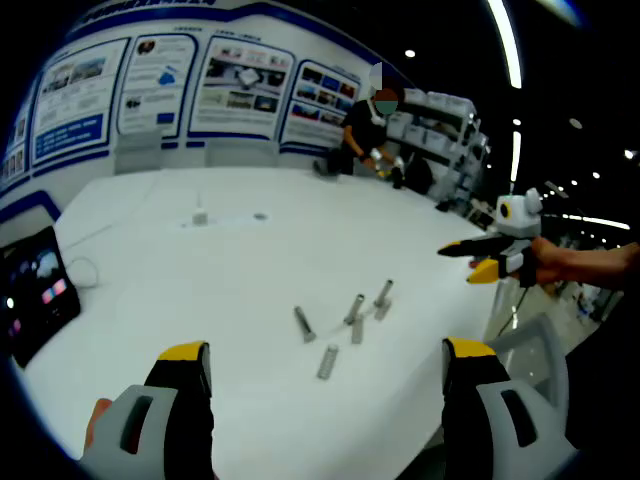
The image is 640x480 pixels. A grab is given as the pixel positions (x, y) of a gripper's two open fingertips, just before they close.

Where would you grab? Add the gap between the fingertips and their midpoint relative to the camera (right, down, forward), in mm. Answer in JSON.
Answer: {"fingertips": [[342, 311], [365, 314]], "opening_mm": 37, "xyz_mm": [47, 102, 305]}

